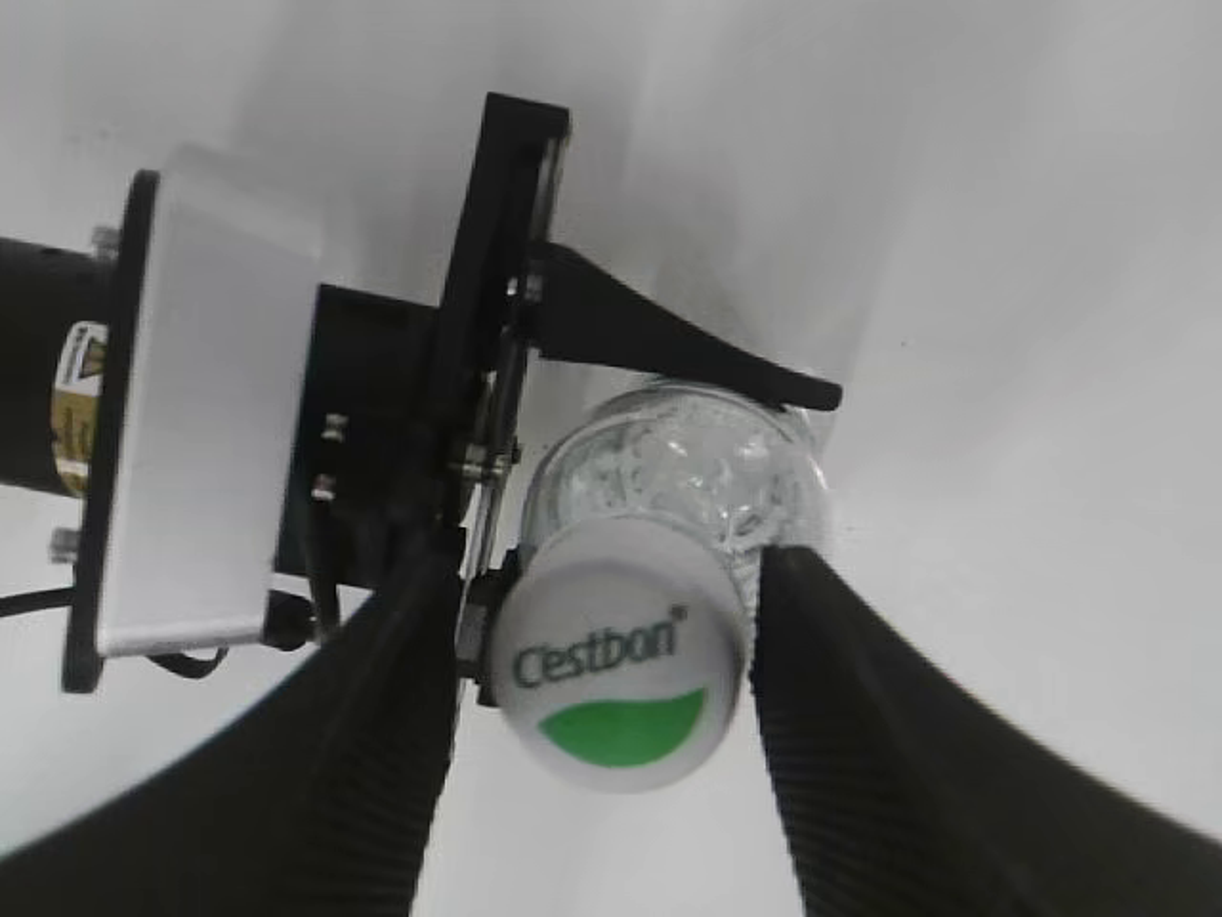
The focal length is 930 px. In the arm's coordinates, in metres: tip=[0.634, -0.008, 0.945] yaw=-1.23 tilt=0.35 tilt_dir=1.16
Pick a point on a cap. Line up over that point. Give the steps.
Cap: at (615, 660)
Spot straight below the gripper: (607, 620)
Error right in the image ~ 0.004 m
Error up in the image ~ 0.001 m
Image right, in the arm's axes = (cos(yaw), sin(yaw)) = (cos(-1.23), sin(-1.23)) = (0.334, -0.942)
Image up, in the arm's axes = (-sin(yaw), cos(yaw)) = (0.942, 0.334)
Move = error right * image right + error up * image up = 0.004 * (0.334, -0.942) + 0.001 * (0.942, 0.334) = (0.002, -0.003) m
Target = tip + move = (0.634, -0.008) + (0.002, -0.003) = (0.636, -0.011) m
Length of the move = sqrt(0.002**2 + (-0.003)**2) = 0.004 m
Already lined up (within 0.02 m)? 0.004 < 0.02, so yes
